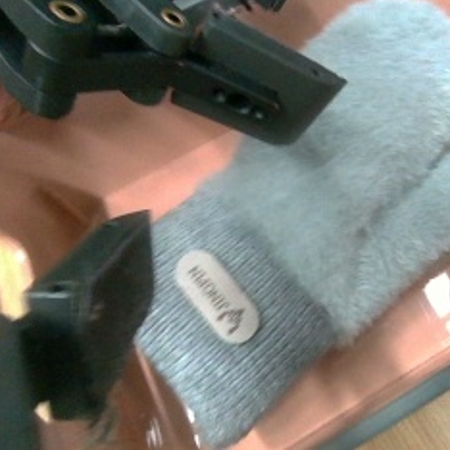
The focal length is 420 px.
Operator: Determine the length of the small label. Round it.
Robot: 0.04 m.
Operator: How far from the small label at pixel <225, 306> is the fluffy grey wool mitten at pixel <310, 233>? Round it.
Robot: 0.04 m.
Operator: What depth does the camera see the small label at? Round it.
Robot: 0.15 m.
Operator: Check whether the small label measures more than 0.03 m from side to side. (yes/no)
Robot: No.
